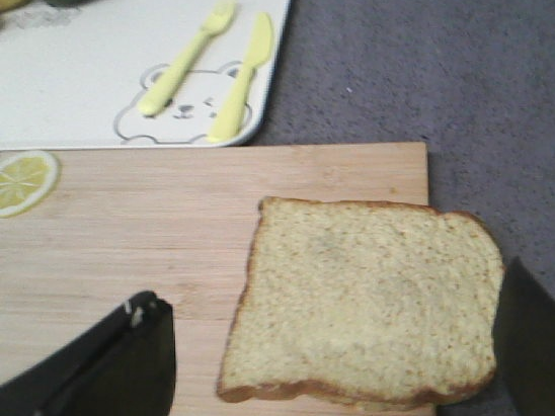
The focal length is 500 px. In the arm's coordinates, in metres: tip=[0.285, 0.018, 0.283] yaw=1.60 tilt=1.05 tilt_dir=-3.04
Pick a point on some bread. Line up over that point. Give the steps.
Bread: at (368, 304)
Spot straight below the gripper: below the picture
Gap right in the picture: about 0.001 m
Gap up in the picture: about 0.072 m
Picture right, in the arm's axes = (cos(yaw), sin(yaw)) = (cos(1.60), sin(1.60)) = (-0.029, 1.000)
Picture up, in the arm's axes = (-sin(yaw), cos(yaw)) = (-1.000, -0.029)
Move = gap right * picture right + gap up * picture up = 0.001 * (-0.029, 1.000) + 0.072 * (-1.000, -0.029) = (-0.072, -0.001) m
New position = tip + move = (0.285, 0.018) + (-0.072, -0.001) = (0.213, 0.017) m
Distance to move = sqrt((-0.072)^2 + (-0.001)^2) = 0.072 m
Lined up before moving (within 0.02 m)? 0.072 >= 0.02, so no
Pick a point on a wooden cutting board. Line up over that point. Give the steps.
Wooden cutting board: at (160, 221)
Spot straight below the gripper: below the picture
Gap right in the picture: about -0.133 m
Gap up in the picture: about 0.147 m
Picture right, in the arm's axes = (cos(yaw), sin(yaw)) = (cos(1.60), sin(1.60)) = (-0.029, 1.000)
Picture up, in the arm's axes = (-sin(yaw), cos(yaw)) = (-1.000, -0.029)
Move = gap right * picture right + gap up * picture up = -0.133 * (-0.029, 1.000) + 0.147 * (-1.000, -0.029) = (-0.143, -0.137) m
New position = tip + move = (0.285, 0.018) + (-0.143, -0.137) = (0.142, -0.119) m
Distance to move = sqrt((-0.143)^2 + (-0.137)^2) = 0.198 m
Lined up before moving (within 0.02 m)? 0.198 >= 0.02, so no
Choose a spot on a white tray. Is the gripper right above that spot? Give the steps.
White tray: at (77, 67)
Spot straight below the gripper: below the picture
Gap right in the picture: about -0.251 m
Gap up in the picture: about 0.337 m
Picture right, in the arm's axes = (cos(yaw), sin(yaw)) = (cos(1.60), sin(1.60)) = (-0.029, 1.000)
Picture up, in the arm's axes = (-sin(yaw), cos(yaw)) = (-1.000, -0.029)
Move = gap right * picture right + gap up * picture up = -0.251 * (-0.029, 1.000) + 0.337 * (-1.000, -0.029) = (-0.330, -0.261) m
New position = tip + move = (0.285, 0.018) + (-0.330, -0.261) = (-0.045, -0.243) m
Distance to move = sqrt((-0.330)^2 + (-0.261)^2) = 0.421 m
Lined up (within 0.02 m)? 0.421 >= 0.02, so no
